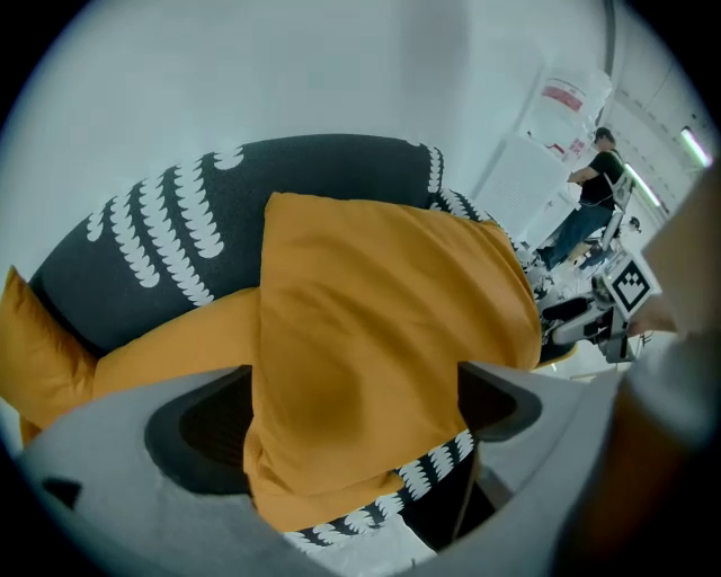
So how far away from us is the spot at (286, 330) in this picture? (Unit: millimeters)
172
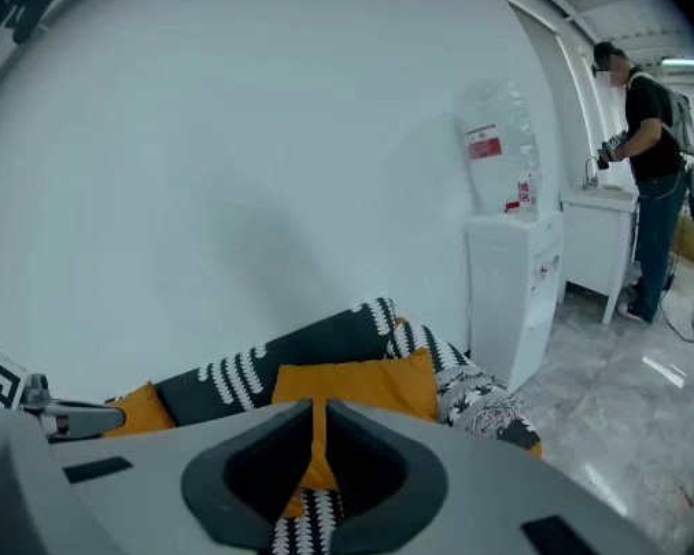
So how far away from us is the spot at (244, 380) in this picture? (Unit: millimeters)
659
